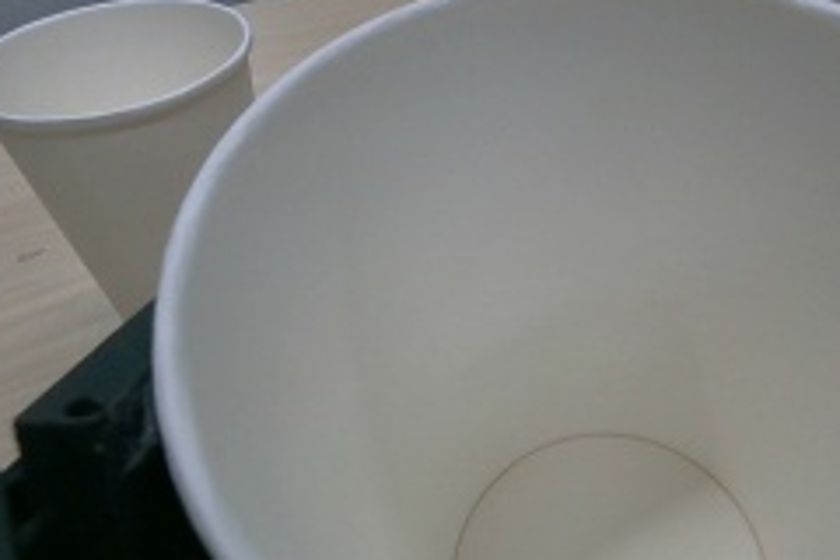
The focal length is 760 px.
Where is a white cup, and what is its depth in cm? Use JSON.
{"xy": [110, 89], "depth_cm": 24.0}
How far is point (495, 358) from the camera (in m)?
0.130
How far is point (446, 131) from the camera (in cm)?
9.9
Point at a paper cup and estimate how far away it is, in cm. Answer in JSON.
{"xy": [645, 376], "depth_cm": 14.1}
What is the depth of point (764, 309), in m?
0.111
